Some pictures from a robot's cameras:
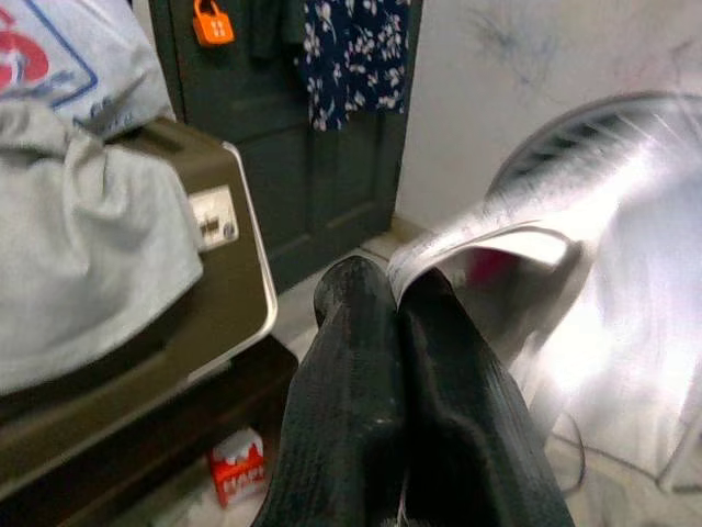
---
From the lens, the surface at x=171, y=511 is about 0.814 metres away.
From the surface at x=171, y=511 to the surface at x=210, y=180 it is 0.698 metres.
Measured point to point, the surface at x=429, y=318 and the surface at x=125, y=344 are 0.381 metres apart.
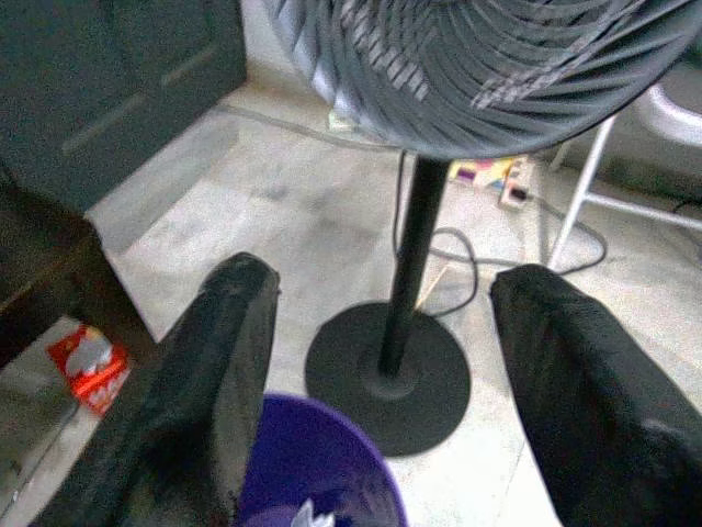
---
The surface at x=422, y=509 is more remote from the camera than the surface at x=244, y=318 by 0.595 metres.
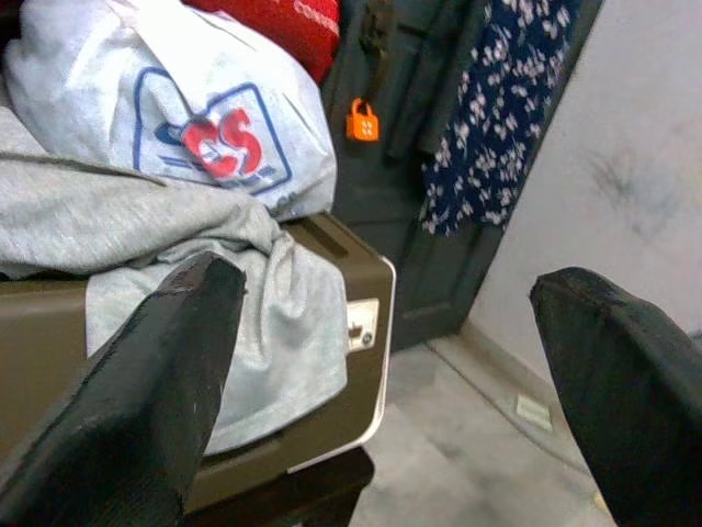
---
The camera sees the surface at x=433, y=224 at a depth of 1.018 metres.
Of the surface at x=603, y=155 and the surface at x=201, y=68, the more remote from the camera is the surface at x=603, y=155.
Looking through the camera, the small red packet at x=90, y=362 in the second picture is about 0.668 metres away.
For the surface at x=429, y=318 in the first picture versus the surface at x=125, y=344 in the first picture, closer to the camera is the surface at x=429, y=318 in the first picture.
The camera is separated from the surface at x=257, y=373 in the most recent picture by 0.326 metres.
